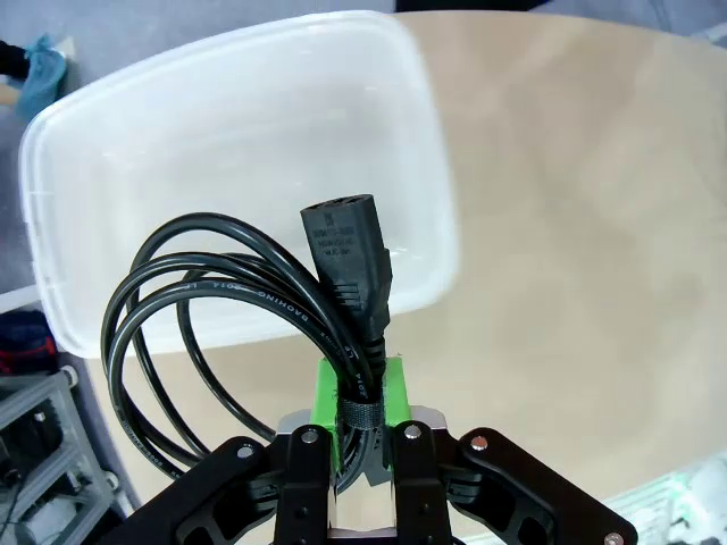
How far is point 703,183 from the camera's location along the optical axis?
37.0cm

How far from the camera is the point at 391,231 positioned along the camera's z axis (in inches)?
14.35

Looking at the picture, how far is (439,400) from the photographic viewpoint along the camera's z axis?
0.406 meters

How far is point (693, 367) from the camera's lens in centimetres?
40.7

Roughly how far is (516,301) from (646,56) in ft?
1.101

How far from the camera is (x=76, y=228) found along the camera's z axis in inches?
12.21

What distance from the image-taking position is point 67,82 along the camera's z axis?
3.743ft

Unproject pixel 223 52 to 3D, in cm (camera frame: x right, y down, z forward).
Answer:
(-10.0, -16.2, 25.1)

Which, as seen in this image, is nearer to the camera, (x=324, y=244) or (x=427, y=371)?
(x=324, y=244)

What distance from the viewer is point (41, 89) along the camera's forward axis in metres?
1.020

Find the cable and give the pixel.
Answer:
(347, 243)

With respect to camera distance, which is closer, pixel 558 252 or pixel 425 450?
pixel 425 450

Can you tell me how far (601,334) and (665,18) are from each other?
1.624 metres

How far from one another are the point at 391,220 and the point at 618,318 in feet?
0.905

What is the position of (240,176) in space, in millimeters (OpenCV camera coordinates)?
(-114, -96, 361)

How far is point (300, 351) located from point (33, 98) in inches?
57.64

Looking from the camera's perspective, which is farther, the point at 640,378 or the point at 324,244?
the point at 640,378

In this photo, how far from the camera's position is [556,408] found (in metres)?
0.410

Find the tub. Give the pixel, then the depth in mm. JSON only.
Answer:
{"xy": [227, 137], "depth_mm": 352}
